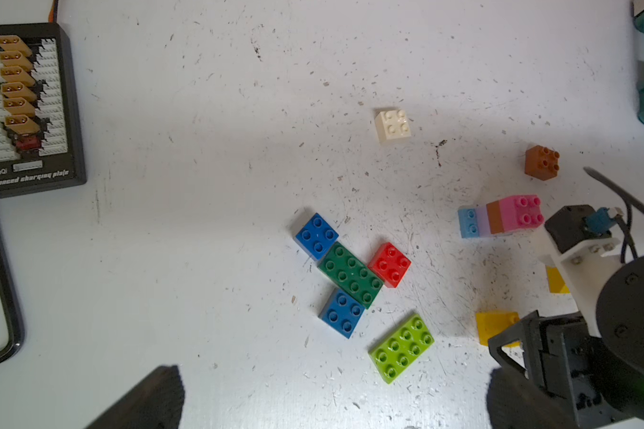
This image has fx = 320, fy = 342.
Relative to my fingertips, how far to the side is the black charging board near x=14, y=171? (Unit: metres) Answer in JSON. Count right as positive.
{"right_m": -0.264}
how far do the fingers have to go forward to get to the black charging board
(Unit: metres) Answer in JSON.
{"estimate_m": 0.183}
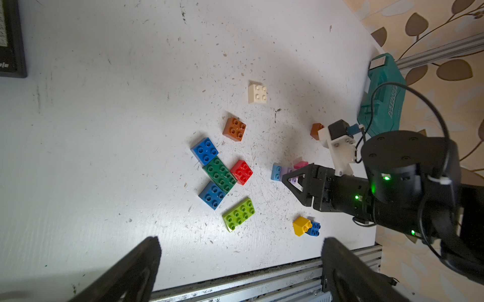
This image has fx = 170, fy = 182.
Relative to my fingertips, how far to the side is the blue brick near x=204, y=150? (Unit: metres) Answer in JSON. Use signs: + is right.
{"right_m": -0.059}
how far do the fingers have to go forward to get to the blue brick near x=204, y=150
(Unit: metres) Answer in JSON.
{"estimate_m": 0.180}
